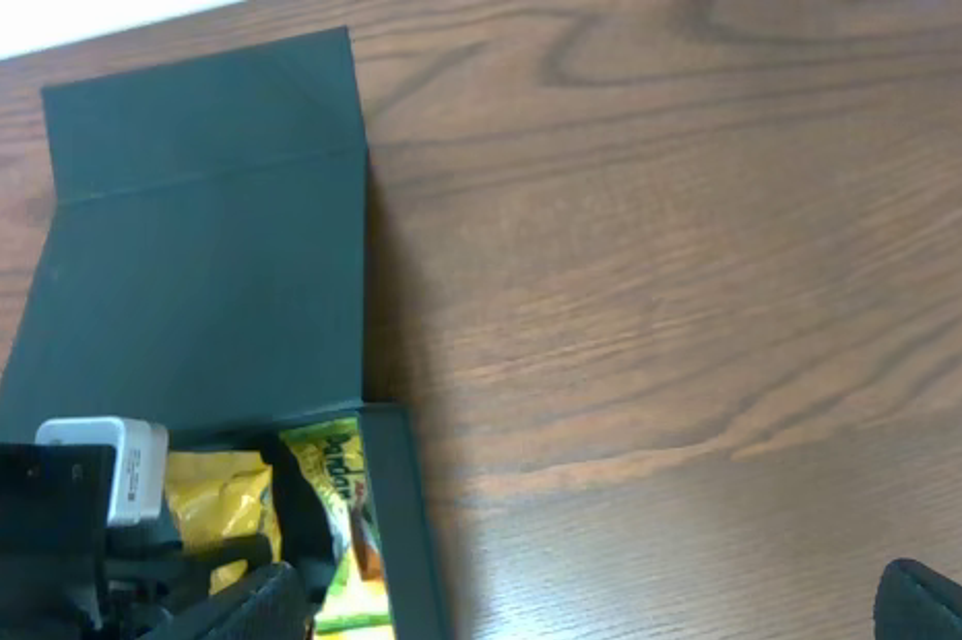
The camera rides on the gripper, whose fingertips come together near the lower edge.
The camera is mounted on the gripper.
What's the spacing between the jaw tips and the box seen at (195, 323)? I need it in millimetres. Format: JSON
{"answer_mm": 345}
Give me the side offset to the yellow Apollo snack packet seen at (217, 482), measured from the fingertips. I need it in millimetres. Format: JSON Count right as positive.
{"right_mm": -179}
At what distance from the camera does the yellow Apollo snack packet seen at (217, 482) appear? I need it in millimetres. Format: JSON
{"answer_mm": 326}
